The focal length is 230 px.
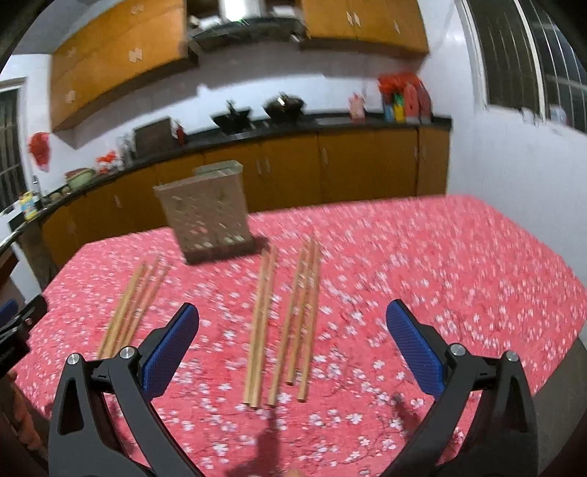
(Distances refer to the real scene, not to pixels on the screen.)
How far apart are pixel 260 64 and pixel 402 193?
5.340ft

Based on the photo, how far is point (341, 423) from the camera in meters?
0.139

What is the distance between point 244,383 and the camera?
0.180 metres

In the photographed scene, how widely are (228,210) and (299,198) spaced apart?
1.259m

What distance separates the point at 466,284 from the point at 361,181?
1.417m

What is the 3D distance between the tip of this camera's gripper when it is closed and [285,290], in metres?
0.168

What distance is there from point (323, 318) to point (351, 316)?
0.033 meters

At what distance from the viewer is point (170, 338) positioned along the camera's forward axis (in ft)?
0.258

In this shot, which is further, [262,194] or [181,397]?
[262,194]

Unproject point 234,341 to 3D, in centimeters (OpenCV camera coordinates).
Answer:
(-6.4, 11.4, 22.6)

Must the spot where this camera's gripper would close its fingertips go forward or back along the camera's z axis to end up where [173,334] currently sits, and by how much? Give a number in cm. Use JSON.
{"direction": "back", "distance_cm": 4.8}

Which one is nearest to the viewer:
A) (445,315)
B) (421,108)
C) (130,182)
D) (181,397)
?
(181,397)

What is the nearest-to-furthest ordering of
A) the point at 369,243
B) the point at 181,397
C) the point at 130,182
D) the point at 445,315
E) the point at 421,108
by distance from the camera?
the point at 181,397
the point at 445,315
the point at 369,243
the point at 130,182
the point at 421,108

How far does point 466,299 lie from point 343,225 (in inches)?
10.52

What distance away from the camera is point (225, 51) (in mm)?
1395

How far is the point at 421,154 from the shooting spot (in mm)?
1487

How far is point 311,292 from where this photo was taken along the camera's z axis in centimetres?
28.4

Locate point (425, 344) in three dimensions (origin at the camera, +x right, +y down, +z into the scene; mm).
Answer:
(52, 42, 70)

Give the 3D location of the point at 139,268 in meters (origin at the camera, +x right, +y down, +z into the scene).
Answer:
(-0.300, 0.059, 0.365)

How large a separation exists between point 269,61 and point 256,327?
205.9cm

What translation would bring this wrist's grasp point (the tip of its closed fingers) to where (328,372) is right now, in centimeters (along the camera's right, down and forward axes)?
(3.2, 9.0, 5.6)

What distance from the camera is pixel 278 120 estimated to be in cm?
151.6

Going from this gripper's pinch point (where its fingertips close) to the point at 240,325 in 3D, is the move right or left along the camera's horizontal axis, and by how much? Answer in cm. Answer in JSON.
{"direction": "left", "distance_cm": 6.3}

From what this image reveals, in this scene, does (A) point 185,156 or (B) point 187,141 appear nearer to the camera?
(A) point 185,156

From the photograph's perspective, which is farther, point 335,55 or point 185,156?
point 335,55

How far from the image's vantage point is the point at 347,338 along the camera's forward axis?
0.709 ft

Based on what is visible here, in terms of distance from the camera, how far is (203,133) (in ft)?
5.612
